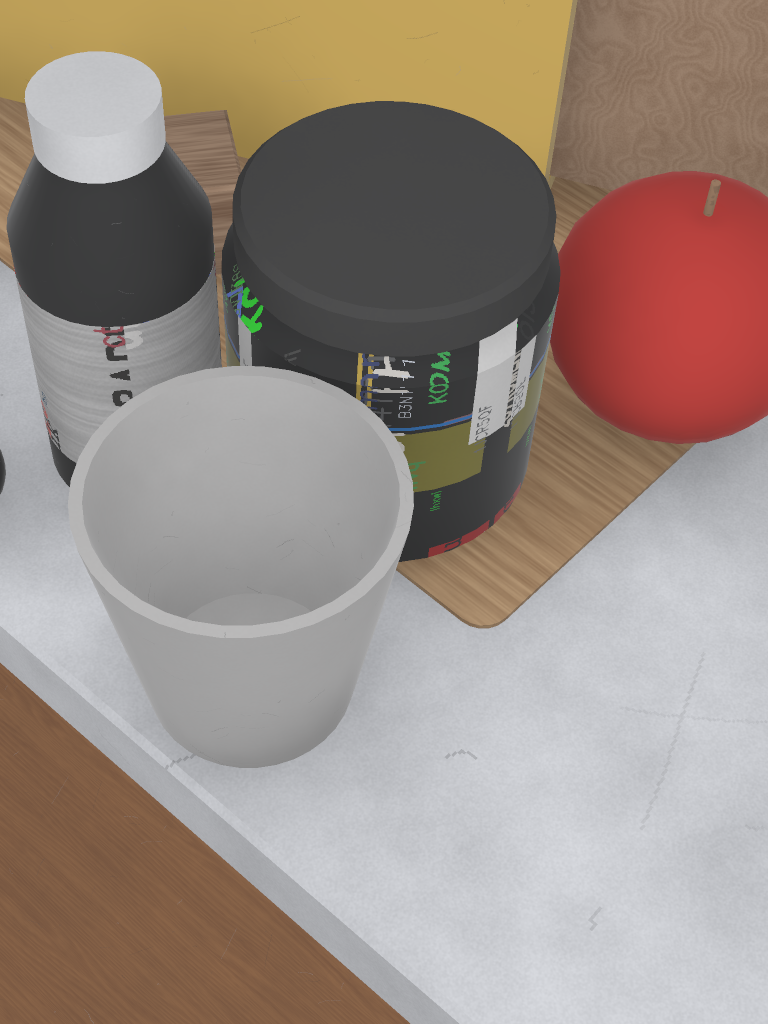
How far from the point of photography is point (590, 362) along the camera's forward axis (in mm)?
414

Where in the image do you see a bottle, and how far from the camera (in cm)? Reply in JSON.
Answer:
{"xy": [108, 247], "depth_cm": 35.6}

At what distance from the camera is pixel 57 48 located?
506 mm

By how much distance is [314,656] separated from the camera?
0.333 m

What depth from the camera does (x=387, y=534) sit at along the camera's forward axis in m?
0.349

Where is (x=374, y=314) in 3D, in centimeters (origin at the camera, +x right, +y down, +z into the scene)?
(-0.2, -4.4, 34.5)

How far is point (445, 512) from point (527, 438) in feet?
0.100

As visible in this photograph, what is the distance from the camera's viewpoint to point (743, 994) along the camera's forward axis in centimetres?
35.3

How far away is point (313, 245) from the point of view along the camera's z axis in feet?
1.168

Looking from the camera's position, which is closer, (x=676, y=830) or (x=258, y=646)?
(x=258, y=646)

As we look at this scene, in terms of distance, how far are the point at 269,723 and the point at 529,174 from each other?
0.472 feet

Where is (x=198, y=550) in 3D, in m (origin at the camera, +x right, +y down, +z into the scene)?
(-0.047, 0.010, 0.392)

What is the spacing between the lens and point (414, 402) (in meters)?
0.362

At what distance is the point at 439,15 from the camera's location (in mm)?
451

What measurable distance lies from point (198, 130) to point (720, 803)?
0.248 metres

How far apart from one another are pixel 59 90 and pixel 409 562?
0.152 metres

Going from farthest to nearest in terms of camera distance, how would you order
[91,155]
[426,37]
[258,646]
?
[426,37]
[91,155]
[258,646]

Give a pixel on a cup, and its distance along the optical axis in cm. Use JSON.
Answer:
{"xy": [243, 546], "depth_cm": 39.7}

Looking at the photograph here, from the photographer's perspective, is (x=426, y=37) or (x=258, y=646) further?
(x=426, y=37)
